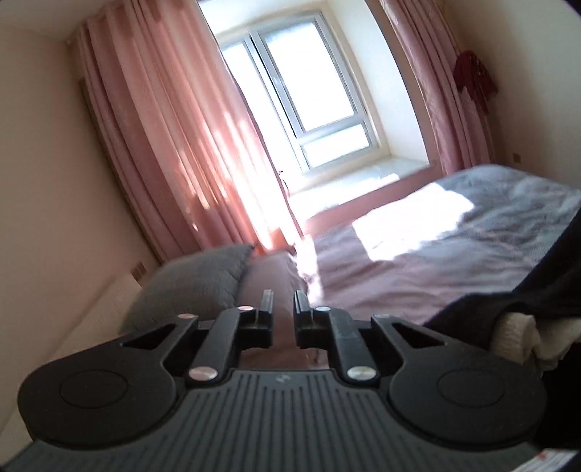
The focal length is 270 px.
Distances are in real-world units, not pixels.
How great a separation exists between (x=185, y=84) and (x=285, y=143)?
3.788 ft

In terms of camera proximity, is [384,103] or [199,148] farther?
[384,103]

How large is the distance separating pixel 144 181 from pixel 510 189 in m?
2.04

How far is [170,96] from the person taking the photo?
4.565 feet

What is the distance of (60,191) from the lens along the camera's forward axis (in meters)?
1.04

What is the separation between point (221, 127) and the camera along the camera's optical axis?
150.0 cm

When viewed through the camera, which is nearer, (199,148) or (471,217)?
(471,217)

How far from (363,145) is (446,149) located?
100.4 centimetres

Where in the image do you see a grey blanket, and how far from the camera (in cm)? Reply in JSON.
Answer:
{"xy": [508, 196], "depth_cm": 81.1}

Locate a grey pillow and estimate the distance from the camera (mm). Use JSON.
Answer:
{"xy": [196, 283], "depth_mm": 664}

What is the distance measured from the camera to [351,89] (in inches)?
91.70

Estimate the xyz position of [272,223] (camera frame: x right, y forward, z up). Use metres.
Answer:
(-0.070, 1.742, 0.045)

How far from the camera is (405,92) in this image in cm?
170.3

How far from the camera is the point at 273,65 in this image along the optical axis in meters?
2.14

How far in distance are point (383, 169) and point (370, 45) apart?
111.7 centimetres

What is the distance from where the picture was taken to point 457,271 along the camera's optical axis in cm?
66.5

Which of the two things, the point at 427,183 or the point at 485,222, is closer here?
the point at 485,222

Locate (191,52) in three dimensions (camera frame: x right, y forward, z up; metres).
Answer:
(-0.580, 1.352, 1.121)

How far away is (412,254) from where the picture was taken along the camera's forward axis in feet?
2.77

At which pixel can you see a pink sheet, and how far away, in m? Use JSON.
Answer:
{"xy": [381, 276], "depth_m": 0.821}
